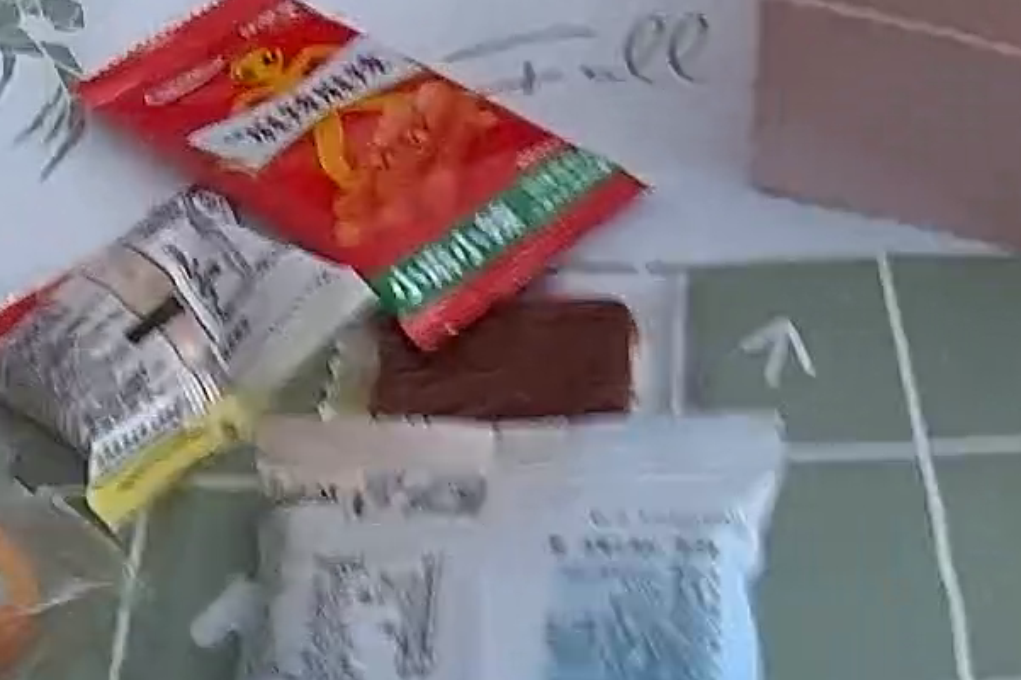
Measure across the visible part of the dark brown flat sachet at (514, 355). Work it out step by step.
Actual span ≈ 5.4 cm
Endpoints: (362, 359), (637, 353)
Span in the image = √((637 - 362)² + (359 - 353)²) = 275 px
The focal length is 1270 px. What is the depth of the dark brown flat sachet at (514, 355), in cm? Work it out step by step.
Depth = focal length × actual span / span in the image = 1270 × 5.4 / 275 = 24.9 cm
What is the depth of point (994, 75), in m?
0.224
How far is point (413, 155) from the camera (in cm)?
26.2
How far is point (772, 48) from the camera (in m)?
0.237
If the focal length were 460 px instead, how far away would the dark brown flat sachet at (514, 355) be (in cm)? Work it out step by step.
Depth = focal length × actual span / span in the image = 460 × 5.4 / 275 = 9.0 cm
